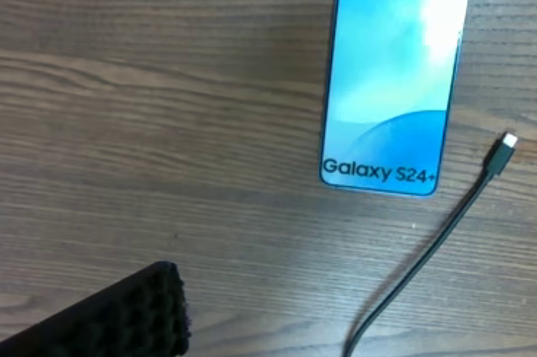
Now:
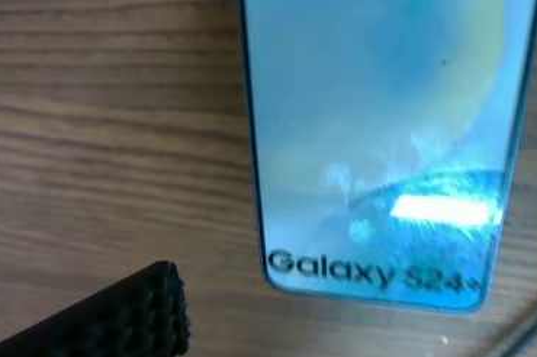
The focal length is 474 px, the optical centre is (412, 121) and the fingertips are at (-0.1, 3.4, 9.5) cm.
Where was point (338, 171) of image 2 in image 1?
[368, 109]
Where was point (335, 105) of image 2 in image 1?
[371, 74]
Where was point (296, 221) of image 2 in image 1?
[342, 139]
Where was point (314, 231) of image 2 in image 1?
[351, 145]
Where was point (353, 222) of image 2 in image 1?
[371, 141]
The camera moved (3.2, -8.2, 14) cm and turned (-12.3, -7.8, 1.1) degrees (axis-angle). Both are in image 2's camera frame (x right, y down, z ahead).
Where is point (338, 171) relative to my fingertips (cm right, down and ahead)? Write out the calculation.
Same point in image 1: (368, 109)
Lens distortion: small
Without the rotation = (368, 109) rotated by (12.3, 7.8, -1.1) degrees = (431, 5)
Parallax in y = 5 - 171 = -166 px
Pixels from centre = 5 - 121 = -116 px
Depth = (focal length * move down - pixels from centre * move ahead) / parallax = (474 * (-8.2) - (-116) * 14) / (-166) = (-3886.8 - (-1624)) / (-166) = -2262.8 / (-166) = 13.6 cm
Right of the camera = (x - centre x) * depth / focal length = (338 - 412) * 13.6 / 474 = -2.1 cm
Down from the camera = (y - centre y) * depth / focal length = (171 - 121) * 13.6 / 474 = 1.4 cm
Offset = (right, down, depth) - fingertips = (-2.1, 1.4, 13.6) - (-0.1, 3.4, 9.5) = (-2.0, -2.0, 4.1) cm
Between the fingers? no
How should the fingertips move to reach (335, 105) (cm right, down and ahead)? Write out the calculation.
Same point in image 1: (371, 74)
Lens distortion: small
Without the rotation = (371, 74) rotated by (12.3, 7.8, -1.1) degrees = (434, -32)
Parallax in y = -32 - 105 = -137 px
Pixels from centre = -32 - 121 = -153 px
Depth = (focal length * move down - pixels from centre * move ahead) / parallax = (474 * (-8.2) - (-153) * 14) / (-137) = (-3886.8 - (-2142)) / (-137) = -1744.8 / (-137) = 12.7 cm
Right of the camera = (x - centre x) * depth / focal length = (335 - 412) * 12.7 / 474 = -2.1 cm
Down from the camera = (y - centre y) * depth / focal length = (105 - 121) * 12.7 / 474 = -0.4 cm
Offset = (right, down, depth) - fingertips = (-2.1, -0.4, 12.7) - (-0.1, 3.4, 9.5) = (-2.0, -3.8, 3.2) cm
Between the fingers? no
